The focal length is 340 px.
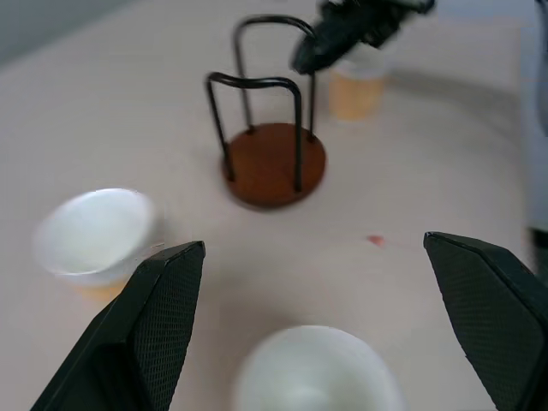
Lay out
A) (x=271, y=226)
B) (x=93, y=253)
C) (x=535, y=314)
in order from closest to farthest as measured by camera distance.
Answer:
(x=535, y=314) → (x=93, y=253) → (x=271, y=226)

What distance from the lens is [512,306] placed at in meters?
0.065

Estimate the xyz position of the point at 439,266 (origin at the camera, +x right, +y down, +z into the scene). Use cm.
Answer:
(4.7, 1.7, 9.6)

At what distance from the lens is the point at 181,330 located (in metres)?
0.083

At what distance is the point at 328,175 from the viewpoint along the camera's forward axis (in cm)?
35.8

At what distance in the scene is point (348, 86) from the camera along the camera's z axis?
36.9 centimetres

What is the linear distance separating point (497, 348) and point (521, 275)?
0.63 inches

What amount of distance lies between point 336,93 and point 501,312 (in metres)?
0.352

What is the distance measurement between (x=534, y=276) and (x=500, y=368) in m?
0.021

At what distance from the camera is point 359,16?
0.831 feet

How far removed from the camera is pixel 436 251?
9.8cm

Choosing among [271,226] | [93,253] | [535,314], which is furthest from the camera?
[271,226]

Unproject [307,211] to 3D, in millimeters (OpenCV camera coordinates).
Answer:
(33, 5, 331)

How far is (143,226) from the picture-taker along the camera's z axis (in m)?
0.239

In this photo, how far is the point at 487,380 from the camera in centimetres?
7.4

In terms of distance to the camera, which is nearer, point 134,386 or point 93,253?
point 134,386

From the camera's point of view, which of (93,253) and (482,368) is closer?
(482,368)

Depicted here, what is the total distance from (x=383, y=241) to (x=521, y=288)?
244 mm

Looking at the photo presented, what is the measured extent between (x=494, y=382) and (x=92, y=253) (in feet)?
0.790

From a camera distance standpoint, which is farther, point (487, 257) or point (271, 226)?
point (271, 226)

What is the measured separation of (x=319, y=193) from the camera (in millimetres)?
344

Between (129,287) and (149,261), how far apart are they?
0.035ft

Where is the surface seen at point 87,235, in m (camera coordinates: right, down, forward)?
(-0.136, 0.021, 0.245)
